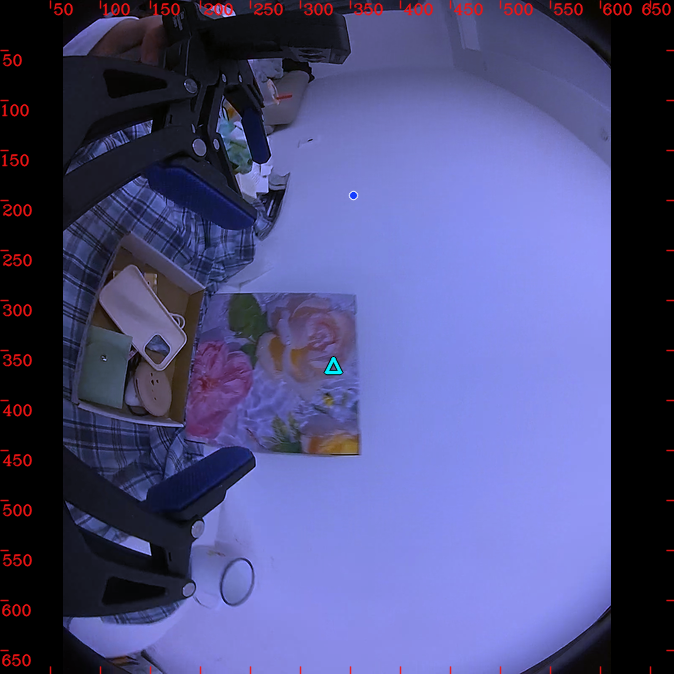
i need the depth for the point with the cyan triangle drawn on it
43.2 cm, roughly.

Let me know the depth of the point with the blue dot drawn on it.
Around 65.8 cm.

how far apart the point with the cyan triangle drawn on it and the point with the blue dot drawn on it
About 50.7 cm.

